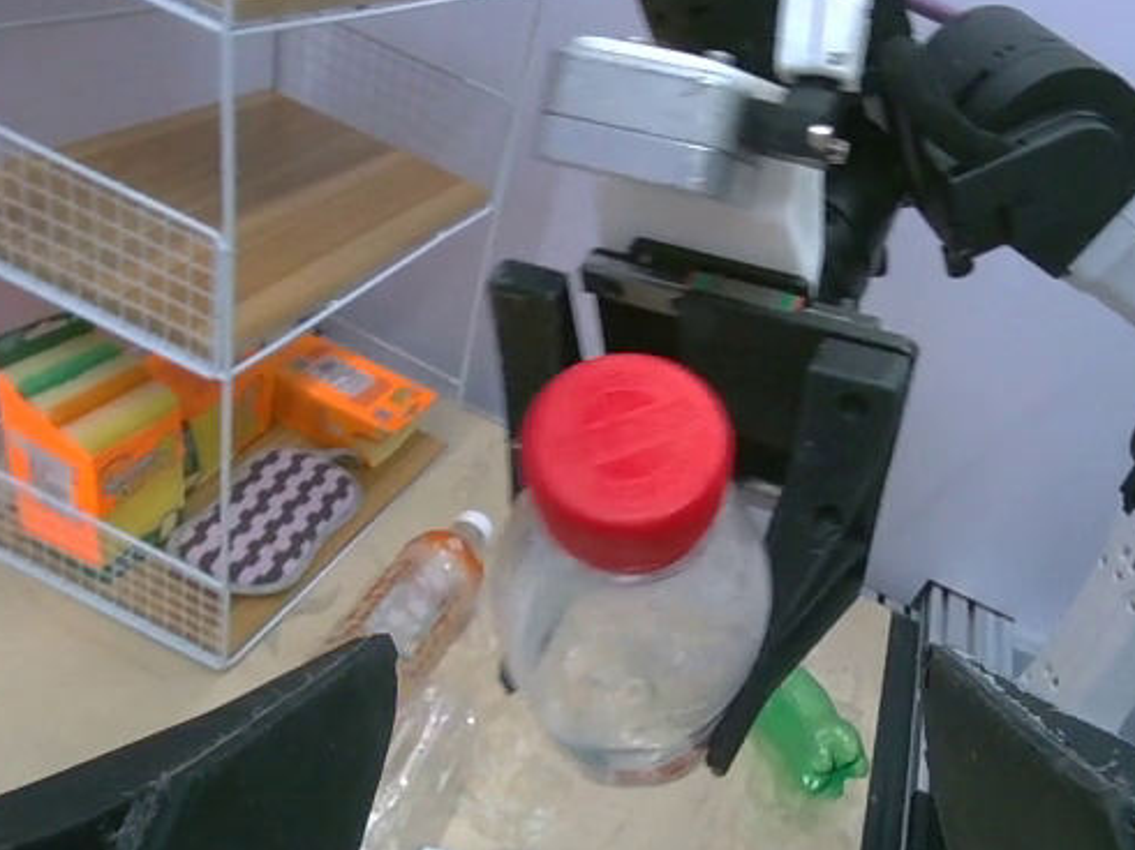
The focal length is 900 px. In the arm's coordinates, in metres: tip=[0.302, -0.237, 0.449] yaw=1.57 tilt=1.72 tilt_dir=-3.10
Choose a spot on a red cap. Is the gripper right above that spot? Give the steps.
Red cap: pixel (629, 440)
Where the gripper would land: (653, 659)
Gap right in the picture ≈ -0.013 m
Gap up in the picture ≈ 0.014 m
Picture right, in the arm's axes = (cos(yaw), sin(yaw)) = (cos(1.57), sin(1.57)) = (0.001, 1.000)
Picture up, in the arm's axes = (-sin(yaw), cos(yaw)) = (-1.000, 0.001)
Move = gap right * picture right + gap up * picture up = -0.013 * (0.001, 1.000) + 0.014 * (-1.000, 0.001) = (-0.014, -0.013) m
New position = tip + move = (0.302, -0.237) + (-0.014, -0.013) = (0.288, -0.250) m
Length of the move = sqrt((-0.014)^2 + (-0.013)^2) = 0.019 m
Lined up (within 0.02 m)? 0.019 < 0.02, so yes
